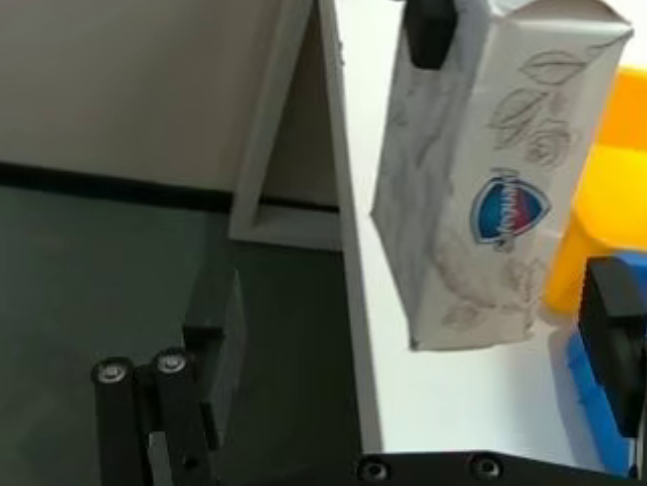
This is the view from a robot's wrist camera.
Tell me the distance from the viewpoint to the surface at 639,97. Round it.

~60 cm

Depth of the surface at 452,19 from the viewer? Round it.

~18 cm

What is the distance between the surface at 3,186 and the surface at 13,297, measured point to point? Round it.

~23 cm

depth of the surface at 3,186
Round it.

~133 cm

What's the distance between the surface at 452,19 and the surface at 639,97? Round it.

~49 cm

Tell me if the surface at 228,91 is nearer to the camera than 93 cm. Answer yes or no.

No

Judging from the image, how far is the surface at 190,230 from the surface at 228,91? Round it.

~25 cm

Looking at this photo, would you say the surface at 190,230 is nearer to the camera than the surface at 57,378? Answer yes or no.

No

